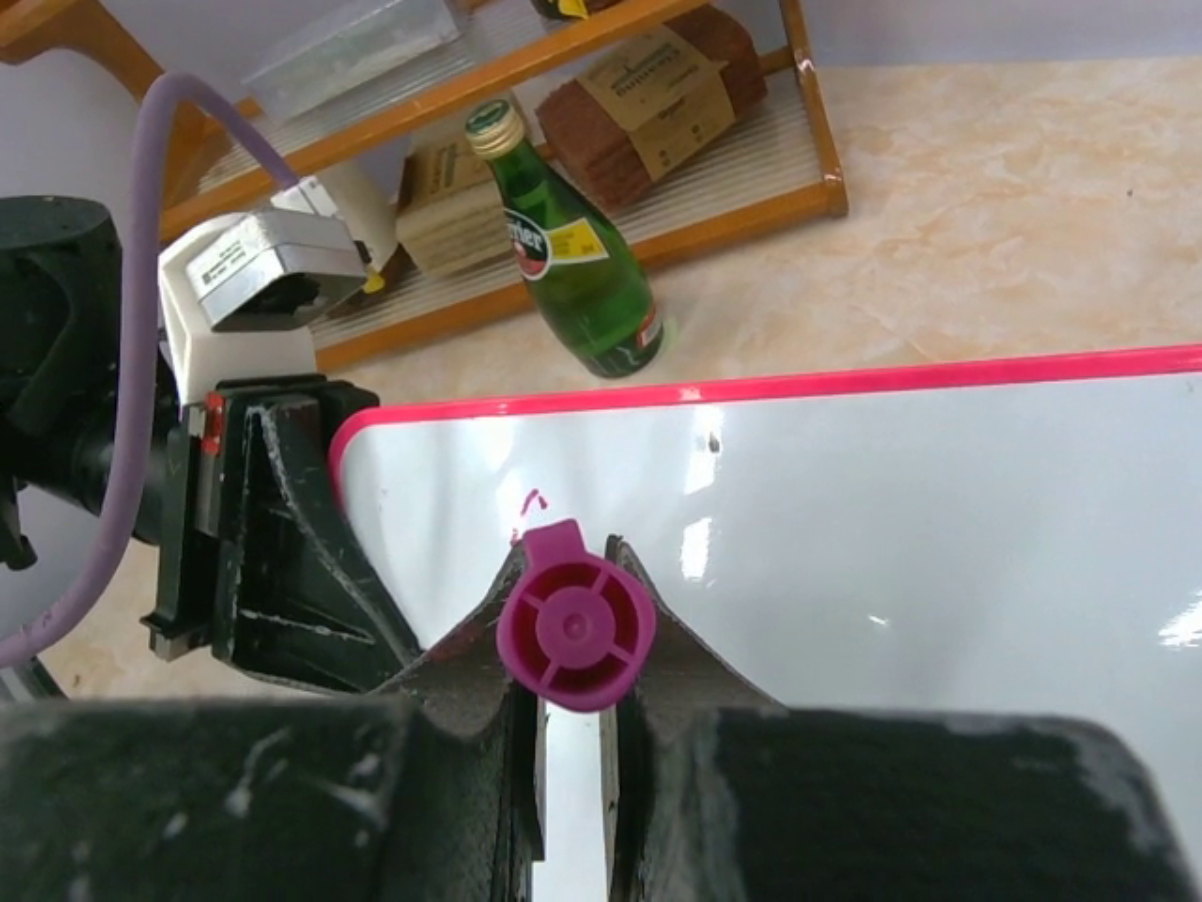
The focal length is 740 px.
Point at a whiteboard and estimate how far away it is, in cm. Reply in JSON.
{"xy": [970, 536], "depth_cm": 17.0}
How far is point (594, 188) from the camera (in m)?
0.540
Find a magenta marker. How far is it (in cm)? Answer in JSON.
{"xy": [577, 619], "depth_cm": 7.3}
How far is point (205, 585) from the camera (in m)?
0.259
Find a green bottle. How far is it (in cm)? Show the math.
Position in the image: (583, 273)
Edges: (518, 265), (598, 212)
Span in pixels = sqrt((598 - 518)^2 + (265 - 212)^2) = 96 px
Physical span: about 5.4 cm
Distance = focal length * physical span / span in pixels = 740 * 5.4 / 96 = 41.6 cm
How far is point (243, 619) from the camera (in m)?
0.257
